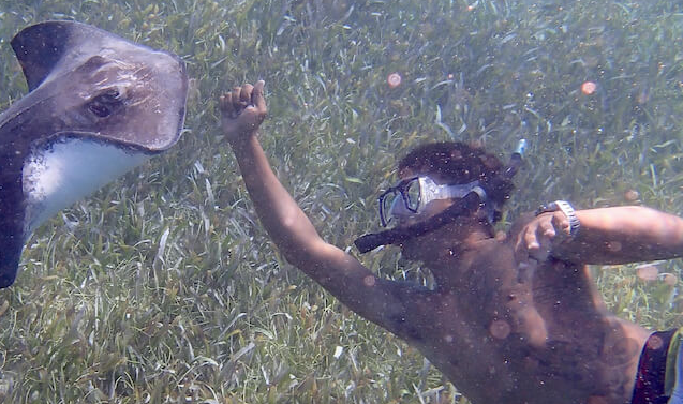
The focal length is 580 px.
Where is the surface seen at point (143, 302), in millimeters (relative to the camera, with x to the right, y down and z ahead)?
(-1334, 672, 3692)

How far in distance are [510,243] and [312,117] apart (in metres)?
2.91

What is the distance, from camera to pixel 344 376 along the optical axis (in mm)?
3663

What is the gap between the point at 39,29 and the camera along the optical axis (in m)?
4.34

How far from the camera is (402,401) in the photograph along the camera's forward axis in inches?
145

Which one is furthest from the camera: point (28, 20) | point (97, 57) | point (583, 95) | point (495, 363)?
point (583, 95)

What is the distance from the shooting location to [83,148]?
119 inches

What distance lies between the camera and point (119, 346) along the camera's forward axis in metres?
3.35

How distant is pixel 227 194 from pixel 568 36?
17.6ft

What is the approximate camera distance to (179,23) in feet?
19.9

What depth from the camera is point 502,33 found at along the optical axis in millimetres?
7916

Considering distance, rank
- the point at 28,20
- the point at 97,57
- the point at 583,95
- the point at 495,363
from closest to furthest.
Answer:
the point at 495,363 → the point at 97,57 → the point at 28,20 → the point at 583,95

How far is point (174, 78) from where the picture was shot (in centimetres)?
373

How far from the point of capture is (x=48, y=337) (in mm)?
3235

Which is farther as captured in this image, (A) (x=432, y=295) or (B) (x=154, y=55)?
(B) (x=154, y=55)

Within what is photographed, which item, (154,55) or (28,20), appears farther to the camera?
(28,20)

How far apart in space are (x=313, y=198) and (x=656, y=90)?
4700mm

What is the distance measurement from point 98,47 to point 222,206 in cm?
152

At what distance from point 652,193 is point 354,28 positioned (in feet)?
11.5

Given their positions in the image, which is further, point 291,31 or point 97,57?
point 291,31

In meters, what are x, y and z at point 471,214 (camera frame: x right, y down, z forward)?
(0.65, 0.08, 3.27)

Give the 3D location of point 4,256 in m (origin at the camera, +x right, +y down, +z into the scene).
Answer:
(-1.78, 0.28, 2.80)

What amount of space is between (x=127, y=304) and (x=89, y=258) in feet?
1.96
